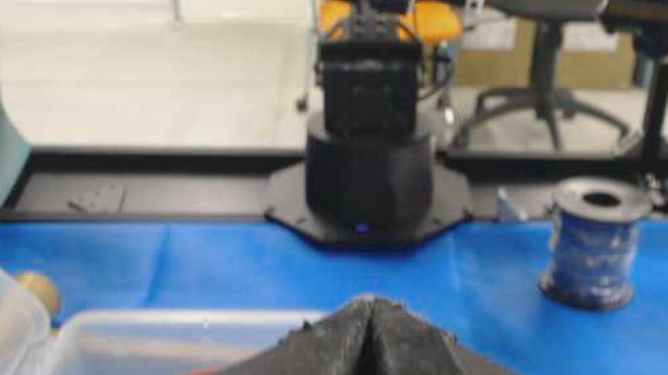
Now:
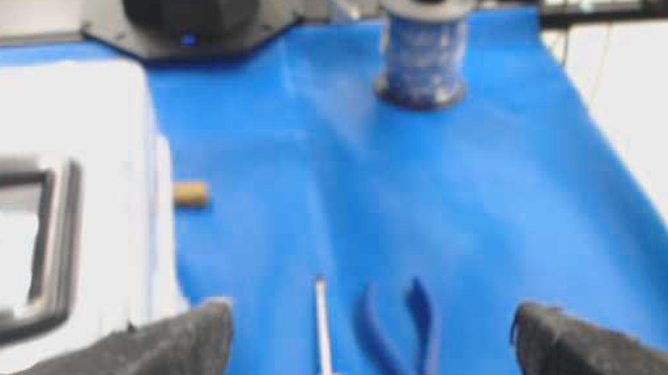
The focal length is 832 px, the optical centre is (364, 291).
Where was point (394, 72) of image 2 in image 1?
[561, 270]
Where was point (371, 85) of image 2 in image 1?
[537, 282]
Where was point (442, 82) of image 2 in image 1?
[610, 283]
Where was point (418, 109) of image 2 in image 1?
[584, 308]
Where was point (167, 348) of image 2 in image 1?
moved
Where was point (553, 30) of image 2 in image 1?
out of view
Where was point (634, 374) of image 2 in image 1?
on the gripper
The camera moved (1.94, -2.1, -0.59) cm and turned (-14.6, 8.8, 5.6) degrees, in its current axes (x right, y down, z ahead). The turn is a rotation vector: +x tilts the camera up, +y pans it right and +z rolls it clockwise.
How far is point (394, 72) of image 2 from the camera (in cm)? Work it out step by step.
In image 1: (561, 270)
Lens distortion: small
Without the rotation = (561, 270) rotated by (14.6, -8.8, -5.6) degrees = (421, 41)
Shift in y = 41 - 72 = -31 px
Pixels from centre = 41 - 291 = -250 px
Depth = (focal length * move down - pixels from centre * move ahead) / shift = (832 * (-2.1) - (-250) * (-0.59)) / (-31) = (-1747.2 - 147.5) / (-31) = -1894.7 / (-31) = 61.1 cm
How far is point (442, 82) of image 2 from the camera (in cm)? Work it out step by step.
In image 1: (610, 283)
Lens distortion: small
Without the rotation = (610, 283) rotated by (14.6, -8.8, -5.6) degrees = (470, 51)
Shift in y = 51 - 82 = -31 px
Pixels from centre = 51 - 291 = -240 px
Depth = (focal length * move down - pixels from centre * move ahead) / shift = (832 * (-2.1) - (-240) * (-0.59)) / (-31) = (-1747.2 - 141.6) / (-31) = -1888.8 / (-31) = 60.9 cm
